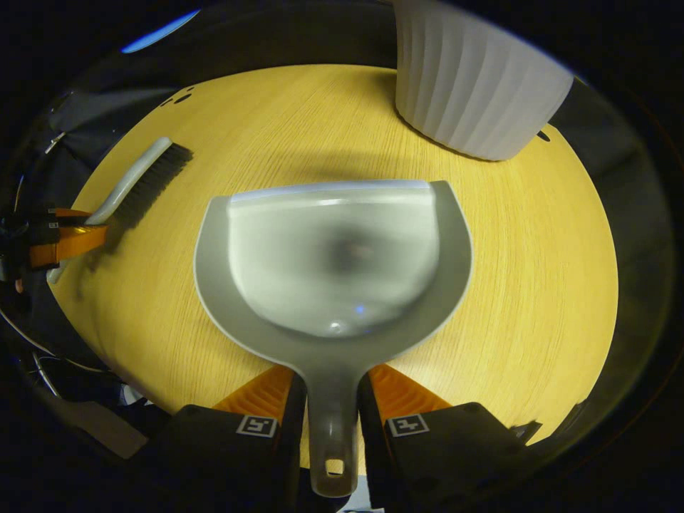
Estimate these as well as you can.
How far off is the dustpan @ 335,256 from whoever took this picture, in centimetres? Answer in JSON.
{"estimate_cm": 16.9}
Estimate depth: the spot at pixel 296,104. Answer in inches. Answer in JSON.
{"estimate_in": 9.6}
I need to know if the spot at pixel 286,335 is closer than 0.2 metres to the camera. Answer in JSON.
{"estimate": true}
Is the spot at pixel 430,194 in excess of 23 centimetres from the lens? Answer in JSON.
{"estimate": false}
